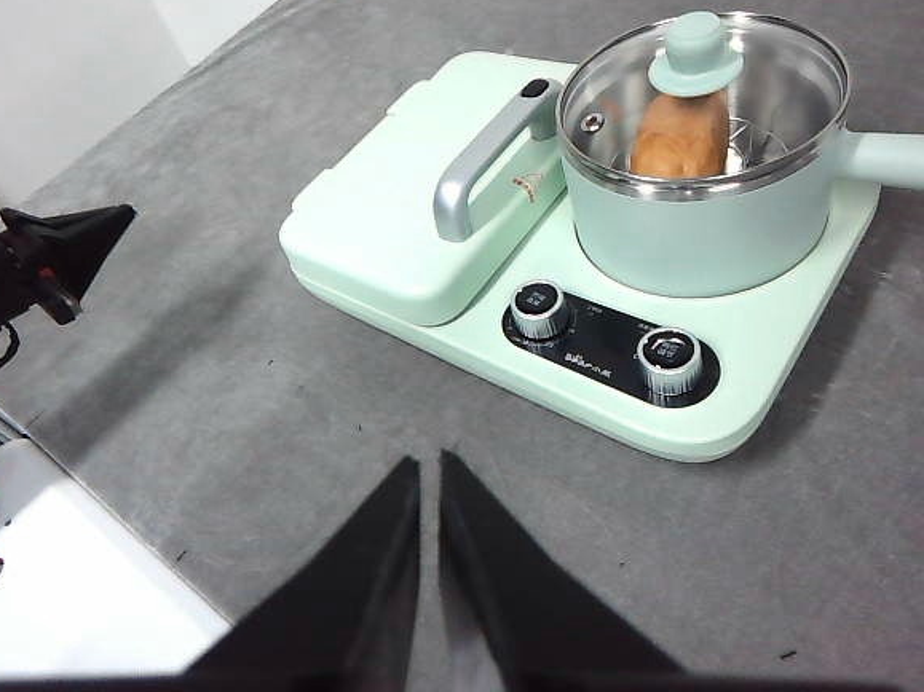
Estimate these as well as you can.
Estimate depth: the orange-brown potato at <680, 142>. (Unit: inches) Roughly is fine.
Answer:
16in
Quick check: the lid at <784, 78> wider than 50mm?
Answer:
Yes
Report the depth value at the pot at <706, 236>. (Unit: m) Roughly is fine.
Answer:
0.39m
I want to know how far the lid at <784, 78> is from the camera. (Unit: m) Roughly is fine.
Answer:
0.42m
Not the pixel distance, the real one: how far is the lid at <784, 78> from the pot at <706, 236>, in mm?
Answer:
111mm
